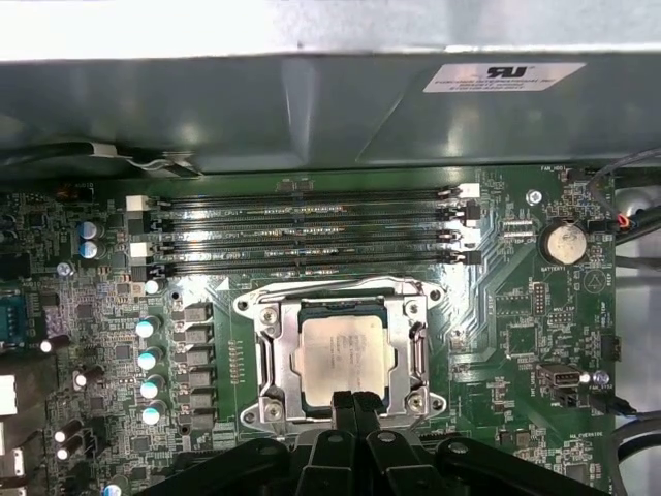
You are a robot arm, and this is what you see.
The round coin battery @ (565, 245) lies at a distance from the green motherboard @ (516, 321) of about 4 cm.
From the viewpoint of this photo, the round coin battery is 20 cm away.
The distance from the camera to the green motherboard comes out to 21 cm.
